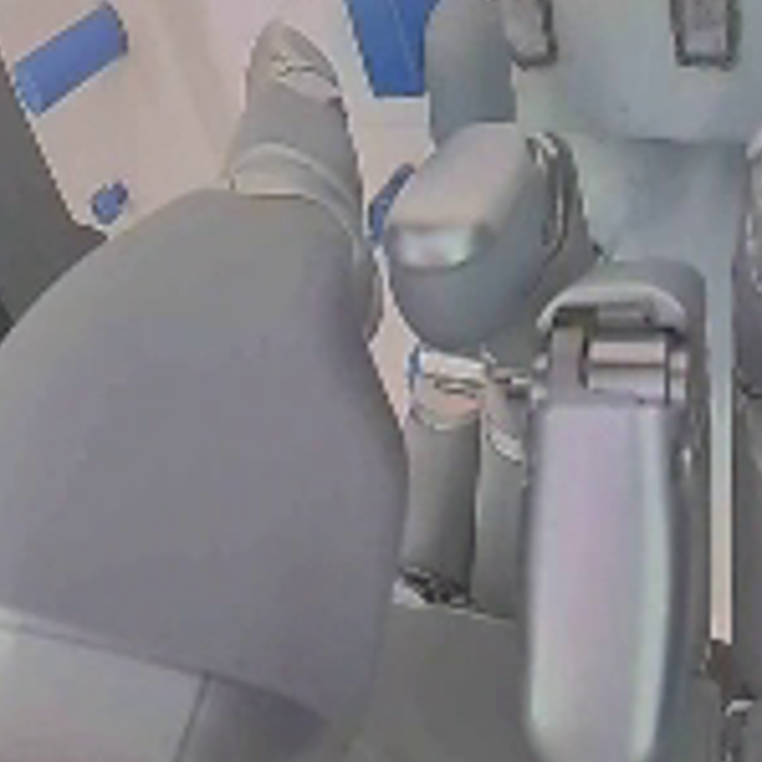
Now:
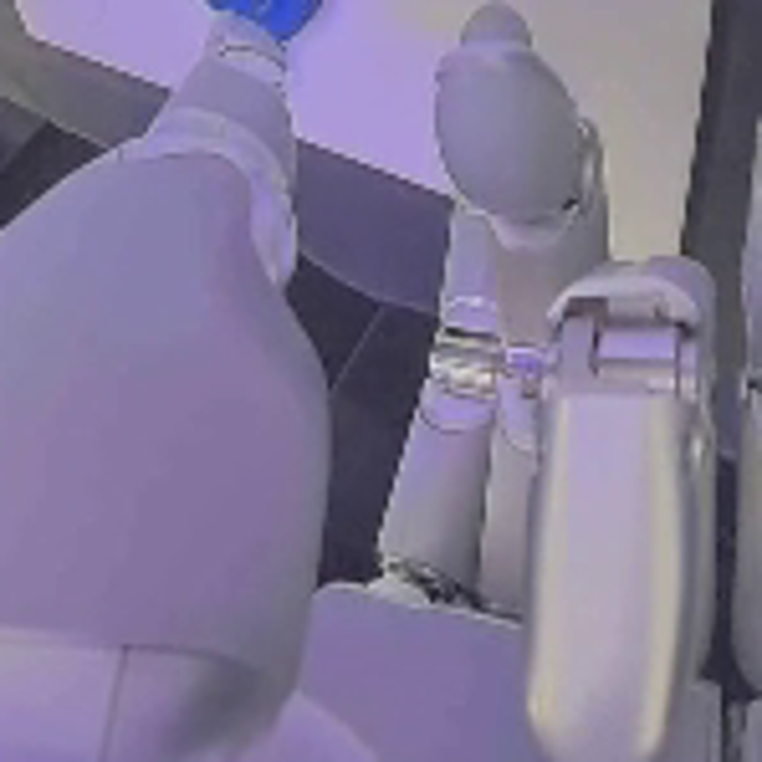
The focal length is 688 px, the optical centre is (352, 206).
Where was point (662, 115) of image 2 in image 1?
out of view
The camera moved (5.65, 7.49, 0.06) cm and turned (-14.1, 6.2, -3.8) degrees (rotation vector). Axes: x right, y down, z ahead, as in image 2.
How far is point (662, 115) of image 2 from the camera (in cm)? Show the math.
Match in image 1: out of view, so can't triangulate
Depth ≈ 17.3 cm
